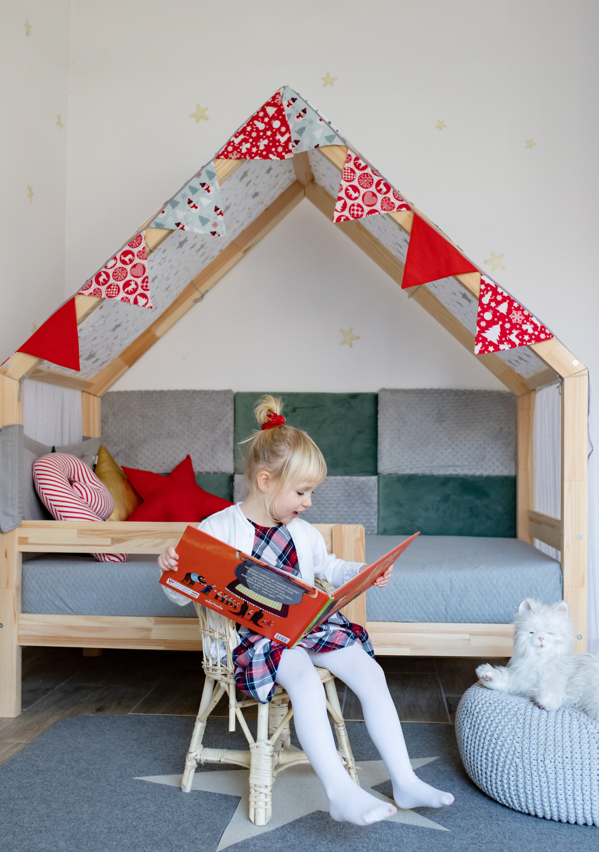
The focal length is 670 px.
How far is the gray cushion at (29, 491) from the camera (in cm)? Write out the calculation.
Edges: (26, 434), (26, 519)
Real size ~ 24.1 cm
Apparent size = 519 - 434 = 85 px
Depth = focal length * real size / apparent size = 670 * 24.1 / 85 = 190.0 cm
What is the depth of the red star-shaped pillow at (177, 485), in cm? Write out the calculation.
Edges: (130, 515), (232, 504)
Real size ~ 34.8 cm
Apparent size = sqrt((232 - 130)**2 + (515 - 504)**2) = 103 px
Depth = focal length * real size / apparent size = 670 * 34.8 / 103 = 226.4 cm
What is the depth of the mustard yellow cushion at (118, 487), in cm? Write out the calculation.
Edges: (100, 447), (138, 506)
Real size ~ 24.1 cm
Apparent size = sqrt((138 - 100)**2 + (506 - 447)**2) = 70 px
Depth = focal length * real size / apparent size = 670 * 24.1 / 70 = 230.7 cm
